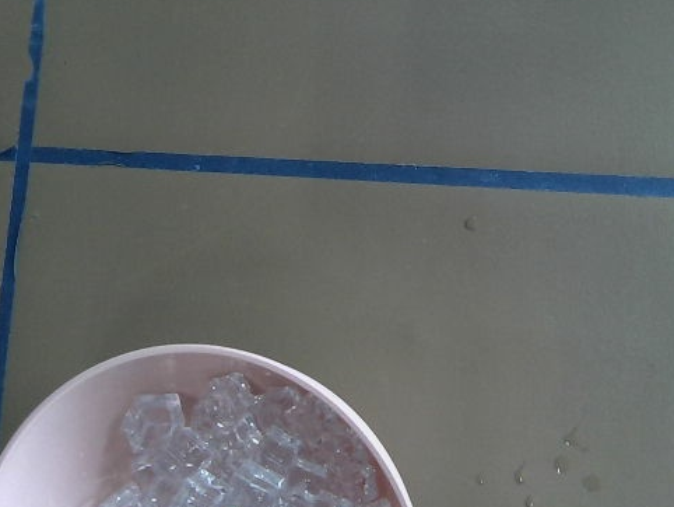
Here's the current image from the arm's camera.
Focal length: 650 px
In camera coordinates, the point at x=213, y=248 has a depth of thirty-eight centimetres.
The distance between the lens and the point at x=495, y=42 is thirty-five centimetres.
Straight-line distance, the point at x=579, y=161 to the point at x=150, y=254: twenty-five centimetres.
